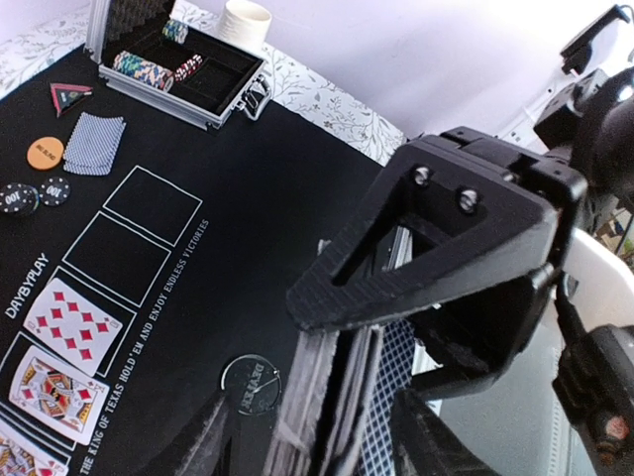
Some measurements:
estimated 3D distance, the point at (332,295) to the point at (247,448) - 266 mm.
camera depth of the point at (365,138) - 603 mm.
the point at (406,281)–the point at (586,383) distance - 74 mm.
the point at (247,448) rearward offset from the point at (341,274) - 171 mm.
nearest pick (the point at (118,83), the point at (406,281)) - The point at (406,281).
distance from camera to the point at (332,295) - 91 mm.
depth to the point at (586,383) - 77 mm.
